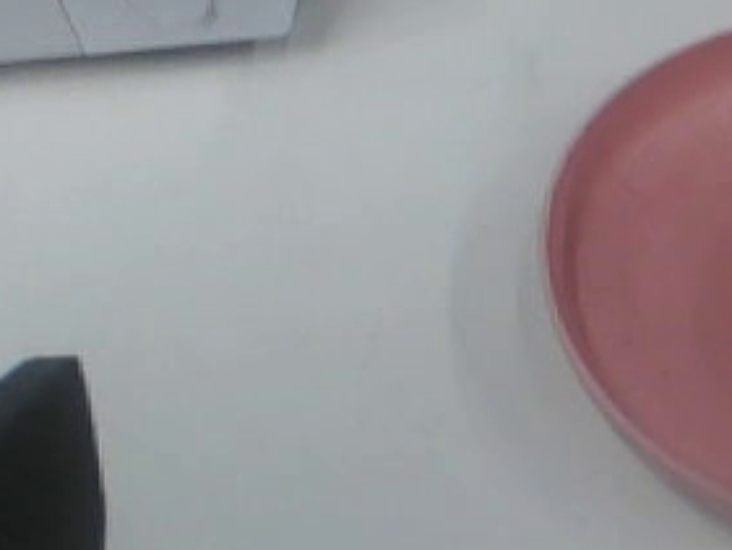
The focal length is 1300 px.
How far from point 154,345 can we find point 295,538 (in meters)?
0.094

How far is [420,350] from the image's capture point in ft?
1.483

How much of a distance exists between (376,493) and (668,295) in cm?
11.6

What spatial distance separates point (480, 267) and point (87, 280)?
146 millimetres

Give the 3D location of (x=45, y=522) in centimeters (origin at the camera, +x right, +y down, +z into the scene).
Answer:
(-2.8, 2.1, 12.1)

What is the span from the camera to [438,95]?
0.527 meters

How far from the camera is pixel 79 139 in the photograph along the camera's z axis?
545 mm

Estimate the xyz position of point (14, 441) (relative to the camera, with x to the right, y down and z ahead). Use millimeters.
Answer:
(-28, 13, 111)

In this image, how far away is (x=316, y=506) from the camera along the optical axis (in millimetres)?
422

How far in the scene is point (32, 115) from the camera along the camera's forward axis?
0.558 m

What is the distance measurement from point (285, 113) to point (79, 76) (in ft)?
0.328

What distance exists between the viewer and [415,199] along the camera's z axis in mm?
495

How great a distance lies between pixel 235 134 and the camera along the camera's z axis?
1.747ft

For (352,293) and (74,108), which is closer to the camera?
(352,293)

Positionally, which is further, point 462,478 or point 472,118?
point 472,118

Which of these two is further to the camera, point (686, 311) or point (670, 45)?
point (670, 45)

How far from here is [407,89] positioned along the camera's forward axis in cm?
53.2

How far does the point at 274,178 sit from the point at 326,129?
3.2cm

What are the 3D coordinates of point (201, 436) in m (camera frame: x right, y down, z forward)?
(-0.054, 0.052, 0.445)

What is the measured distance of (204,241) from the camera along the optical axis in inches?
19.63

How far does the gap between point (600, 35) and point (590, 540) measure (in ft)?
0.738
